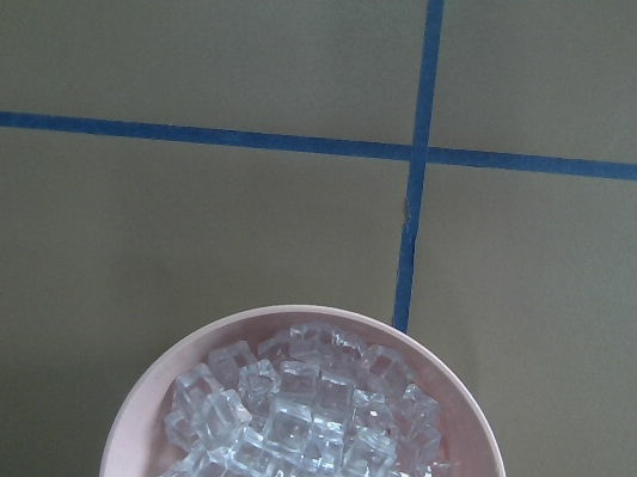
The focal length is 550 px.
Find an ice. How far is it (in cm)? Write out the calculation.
Position in the image: (228, 359)
Edges: (215, 374), (250, 351)
Size in the image = √((250 − 215)² + (374 − 351)²) = 42 px
Real size ≈ 2.4 cm
Depth = focal length × real size / size in the image = 550 × 2.4 / 42 = 31.4 cm
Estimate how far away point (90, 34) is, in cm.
36.6
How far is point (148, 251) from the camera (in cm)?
37.0
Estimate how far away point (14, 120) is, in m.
0.372
